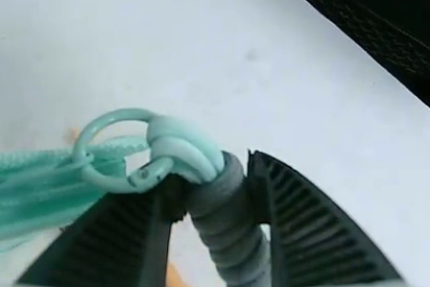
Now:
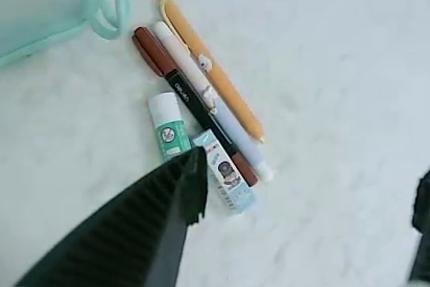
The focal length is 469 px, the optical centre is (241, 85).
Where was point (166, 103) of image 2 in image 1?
hidden
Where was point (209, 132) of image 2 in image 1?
out of view
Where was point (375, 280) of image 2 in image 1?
out of view
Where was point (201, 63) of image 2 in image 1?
hidden
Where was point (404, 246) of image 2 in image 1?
out of view
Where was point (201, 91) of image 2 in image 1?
hidden
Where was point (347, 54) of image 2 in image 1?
hidden
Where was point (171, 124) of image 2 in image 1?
out of view
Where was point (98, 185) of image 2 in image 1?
out of view
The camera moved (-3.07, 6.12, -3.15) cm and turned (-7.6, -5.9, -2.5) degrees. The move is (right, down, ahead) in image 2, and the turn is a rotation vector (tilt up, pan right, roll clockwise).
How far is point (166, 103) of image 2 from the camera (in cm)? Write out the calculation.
In image 1: hidden, so can't triangulate
Estimated depth ~ 32.8 cm
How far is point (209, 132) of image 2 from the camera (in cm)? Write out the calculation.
In image 1: out of view, so can't triangulate
Estimated depth ~ 33.8 cm
